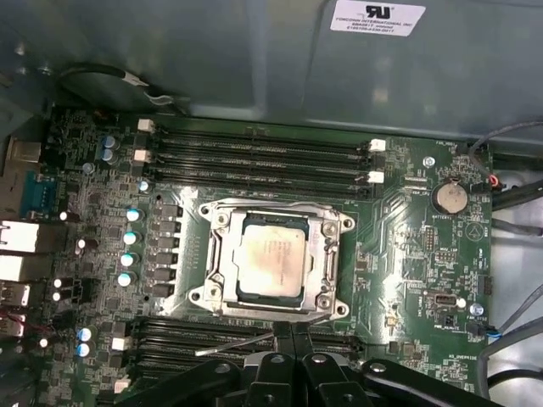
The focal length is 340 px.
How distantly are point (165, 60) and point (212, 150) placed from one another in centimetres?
6.8

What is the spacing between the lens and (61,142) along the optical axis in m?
0.227

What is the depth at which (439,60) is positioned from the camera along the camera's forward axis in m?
0.141

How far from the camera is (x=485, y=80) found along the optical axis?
0.153m

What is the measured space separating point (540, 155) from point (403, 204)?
113 mm

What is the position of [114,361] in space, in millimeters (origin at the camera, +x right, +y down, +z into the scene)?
(-91, 90, 195)

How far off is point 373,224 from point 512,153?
0.119 m

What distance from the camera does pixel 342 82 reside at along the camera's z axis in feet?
0.553

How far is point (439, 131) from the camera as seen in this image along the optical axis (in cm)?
22.0

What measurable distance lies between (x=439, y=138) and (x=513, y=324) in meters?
0.136

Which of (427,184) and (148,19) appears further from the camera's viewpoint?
(427,184)

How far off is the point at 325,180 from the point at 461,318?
125mm

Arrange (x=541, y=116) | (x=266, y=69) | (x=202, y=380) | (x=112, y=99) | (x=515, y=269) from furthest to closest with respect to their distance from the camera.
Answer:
1. (x=515, y=269)
2. (x=112, y=99)
3. (x=541, y=116)
4. (x=266, y=69)
5. (x=202, y=380)

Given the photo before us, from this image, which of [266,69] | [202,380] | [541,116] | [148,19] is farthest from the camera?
[541,116]

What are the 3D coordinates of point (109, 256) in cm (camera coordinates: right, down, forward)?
(-10.4, 3.2, 21.9)

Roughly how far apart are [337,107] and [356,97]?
0.017 metres

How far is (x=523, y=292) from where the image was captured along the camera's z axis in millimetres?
231

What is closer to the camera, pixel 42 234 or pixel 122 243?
pixel 42 234

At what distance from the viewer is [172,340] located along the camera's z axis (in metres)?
0.212

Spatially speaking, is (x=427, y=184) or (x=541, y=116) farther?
(x=427, y=184)

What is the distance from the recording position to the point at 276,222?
0.217 m

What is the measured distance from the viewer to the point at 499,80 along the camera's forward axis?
0.152m

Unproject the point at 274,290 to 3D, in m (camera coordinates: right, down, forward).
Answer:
(0.003, 0.052, 0.209)
